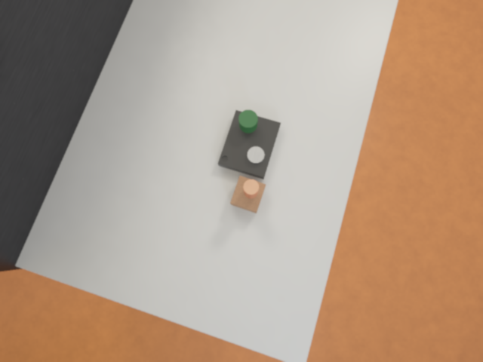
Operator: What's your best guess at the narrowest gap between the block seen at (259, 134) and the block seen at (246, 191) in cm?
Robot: 1.6
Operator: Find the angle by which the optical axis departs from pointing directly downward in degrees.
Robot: 11
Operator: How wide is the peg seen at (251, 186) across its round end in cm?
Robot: 3.5
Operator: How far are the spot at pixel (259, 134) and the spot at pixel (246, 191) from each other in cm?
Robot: 18.6
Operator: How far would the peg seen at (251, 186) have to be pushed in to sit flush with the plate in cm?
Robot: 6.7
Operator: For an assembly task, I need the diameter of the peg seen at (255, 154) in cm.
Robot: 4.4
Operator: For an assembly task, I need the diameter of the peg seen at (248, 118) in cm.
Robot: 4.8
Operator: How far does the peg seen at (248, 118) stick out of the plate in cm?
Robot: 3.9
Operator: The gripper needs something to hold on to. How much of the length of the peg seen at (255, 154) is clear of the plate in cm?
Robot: 1.1
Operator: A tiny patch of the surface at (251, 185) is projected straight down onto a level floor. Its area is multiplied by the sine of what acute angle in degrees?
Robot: 90
